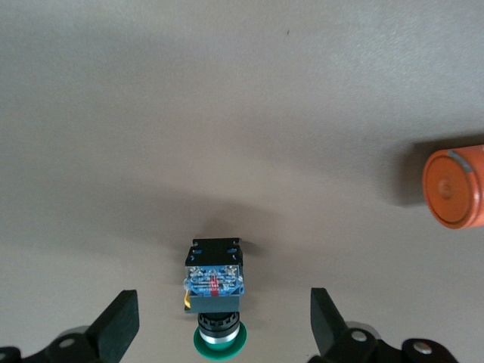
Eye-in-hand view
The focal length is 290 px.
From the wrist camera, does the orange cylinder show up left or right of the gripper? right
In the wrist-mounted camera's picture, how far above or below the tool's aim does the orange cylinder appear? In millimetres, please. 64 mm up
